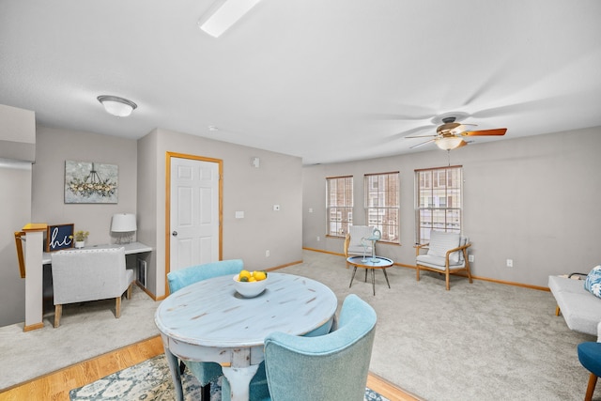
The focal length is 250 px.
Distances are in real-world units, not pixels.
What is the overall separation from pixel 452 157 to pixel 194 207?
4.84m

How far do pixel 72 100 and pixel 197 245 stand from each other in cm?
234

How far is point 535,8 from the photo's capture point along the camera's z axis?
142 centimetres

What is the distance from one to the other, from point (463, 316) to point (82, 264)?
449cm

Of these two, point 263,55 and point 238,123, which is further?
point 238,123

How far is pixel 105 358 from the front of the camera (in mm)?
2203

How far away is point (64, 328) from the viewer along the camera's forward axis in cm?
271

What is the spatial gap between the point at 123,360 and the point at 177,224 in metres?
1.88

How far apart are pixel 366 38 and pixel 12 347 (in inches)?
162

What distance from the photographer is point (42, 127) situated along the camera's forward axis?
338cm

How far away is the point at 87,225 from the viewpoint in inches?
147

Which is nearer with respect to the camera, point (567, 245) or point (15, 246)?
point (15, 246)

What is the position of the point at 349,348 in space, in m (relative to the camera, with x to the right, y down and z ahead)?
(0.18, 0.53, 0.88)

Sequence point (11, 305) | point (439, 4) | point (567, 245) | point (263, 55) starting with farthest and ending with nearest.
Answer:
1. point (567, 245)
2. point (11, 305)
3. point (263, 55)
4. point (439, 4)

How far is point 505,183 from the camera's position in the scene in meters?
4.31

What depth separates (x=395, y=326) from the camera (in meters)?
2.80

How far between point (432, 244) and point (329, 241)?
108 inches

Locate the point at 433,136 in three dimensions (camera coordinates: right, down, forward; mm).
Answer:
(2021, -971, 3758)

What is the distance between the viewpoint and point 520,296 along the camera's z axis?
371 cm

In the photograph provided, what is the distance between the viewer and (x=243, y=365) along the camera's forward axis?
113 centimetres

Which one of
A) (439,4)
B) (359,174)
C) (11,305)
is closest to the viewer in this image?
(439,4)

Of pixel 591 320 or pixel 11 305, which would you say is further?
pixel 11 305

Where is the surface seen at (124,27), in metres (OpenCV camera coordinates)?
(-1.11, -1.09, 1.56)
